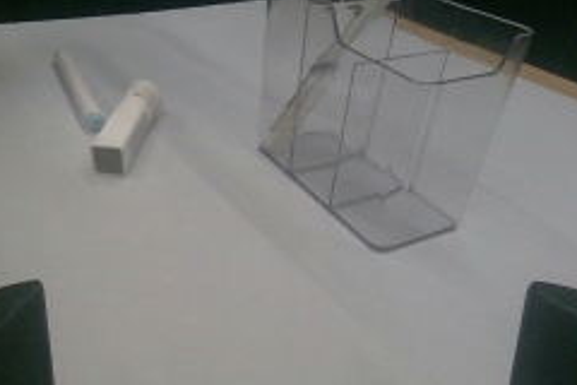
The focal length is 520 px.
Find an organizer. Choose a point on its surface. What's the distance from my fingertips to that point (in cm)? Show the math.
Where the fingertips would meet: at (267, 299), depth ≈ 11.2 cm
Organizer: at (397, 114), depth ≈ 22.1 cm
Ahead = object depth − fingertip depth = 22.1 − 11.2 = 10.9 cm
Right of the fingertips ≈ 6.4 cm
Down from the fingertips ≈ -7.2 cm
Total distance = √(ahead² + right² + down²) = √(10.9² + 6.4² + (-7.2)²) = 14.5 cm
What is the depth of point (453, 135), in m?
0.233
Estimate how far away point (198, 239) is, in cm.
26.8
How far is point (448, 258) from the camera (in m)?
0.263
